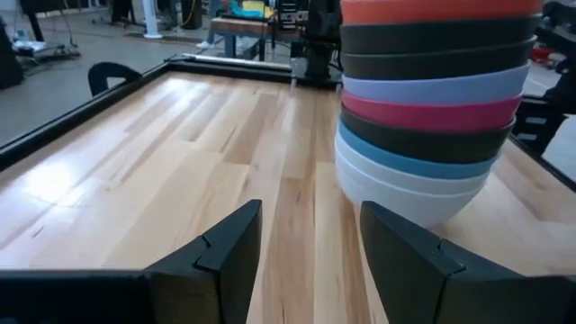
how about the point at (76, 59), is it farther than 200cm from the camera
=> yes
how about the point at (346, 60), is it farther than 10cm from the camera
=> yes
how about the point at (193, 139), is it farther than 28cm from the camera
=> yes
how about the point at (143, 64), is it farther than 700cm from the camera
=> no
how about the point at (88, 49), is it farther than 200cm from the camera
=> yes
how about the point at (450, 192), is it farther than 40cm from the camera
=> no
